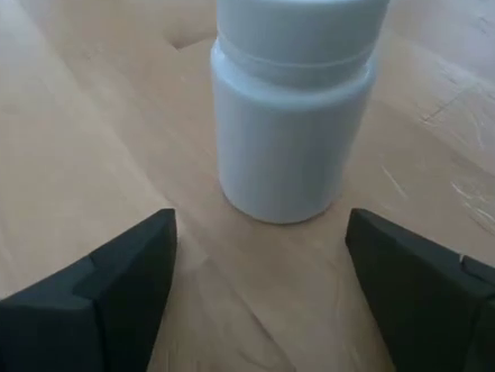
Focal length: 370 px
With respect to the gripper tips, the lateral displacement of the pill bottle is 3 millimetres to the right.
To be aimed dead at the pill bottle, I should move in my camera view up.
